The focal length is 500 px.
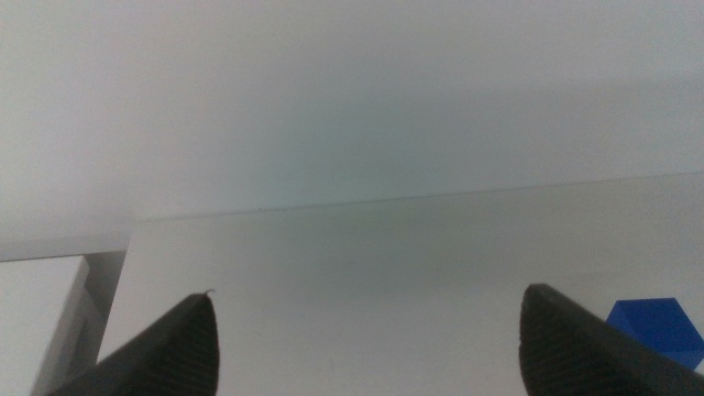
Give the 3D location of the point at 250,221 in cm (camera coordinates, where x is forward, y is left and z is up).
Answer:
(69.8, 15.0, -3.0)

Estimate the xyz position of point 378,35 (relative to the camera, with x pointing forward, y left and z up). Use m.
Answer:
(0.566, -0.024, 0.187)

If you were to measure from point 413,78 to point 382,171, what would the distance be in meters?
0.14

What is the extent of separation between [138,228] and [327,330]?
31.9cm

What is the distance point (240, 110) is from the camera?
609 millimetres

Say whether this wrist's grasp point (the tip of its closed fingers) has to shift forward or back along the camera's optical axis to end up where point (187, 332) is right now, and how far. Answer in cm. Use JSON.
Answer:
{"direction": "back", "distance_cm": 1.9}

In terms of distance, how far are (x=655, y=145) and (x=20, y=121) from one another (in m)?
0.83

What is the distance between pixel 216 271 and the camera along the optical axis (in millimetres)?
631

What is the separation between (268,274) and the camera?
0.62m

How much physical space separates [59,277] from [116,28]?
0.32 m

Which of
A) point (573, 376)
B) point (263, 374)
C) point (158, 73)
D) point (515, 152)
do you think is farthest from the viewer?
point (515, 152)

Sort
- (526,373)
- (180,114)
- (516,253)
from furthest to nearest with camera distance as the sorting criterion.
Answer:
(516,253), (180,114), (526,373)

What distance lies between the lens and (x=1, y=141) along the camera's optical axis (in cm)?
60.0

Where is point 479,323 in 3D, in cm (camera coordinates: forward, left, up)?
(56.5, -13.8, -14.0)

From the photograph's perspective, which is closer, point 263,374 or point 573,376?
point 573,376

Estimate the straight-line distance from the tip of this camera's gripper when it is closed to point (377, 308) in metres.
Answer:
0.48

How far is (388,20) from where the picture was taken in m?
0.56

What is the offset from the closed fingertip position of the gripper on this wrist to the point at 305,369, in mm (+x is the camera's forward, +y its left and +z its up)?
(408, 59, -150)

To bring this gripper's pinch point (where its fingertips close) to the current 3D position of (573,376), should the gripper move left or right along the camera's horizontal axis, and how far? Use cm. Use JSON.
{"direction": "right", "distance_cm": 3.6}

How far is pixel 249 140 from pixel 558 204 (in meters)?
0.44

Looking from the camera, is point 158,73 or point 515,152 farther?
point 515,152

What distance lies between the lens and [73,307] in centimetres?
60.3

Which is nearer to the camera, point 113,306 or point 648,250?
point 113,306

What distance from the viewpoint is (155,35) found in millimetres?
540

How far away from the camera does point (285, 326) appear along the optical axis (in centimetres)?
56.8

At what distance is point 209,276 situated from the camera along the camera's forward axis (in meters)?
0.62
